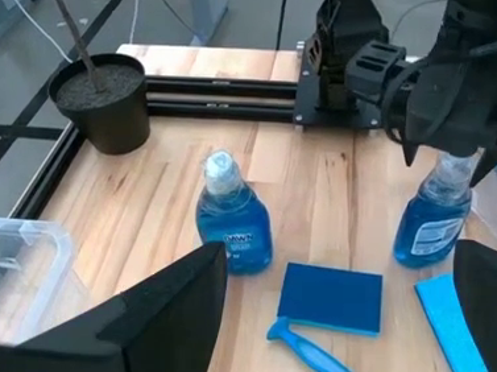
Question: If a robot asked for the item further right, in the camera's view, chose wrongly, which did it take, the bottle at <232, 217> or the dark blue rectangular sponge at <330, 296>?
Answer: the bottle

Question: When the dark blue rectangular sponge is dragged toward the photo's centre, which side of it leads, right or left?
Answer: left

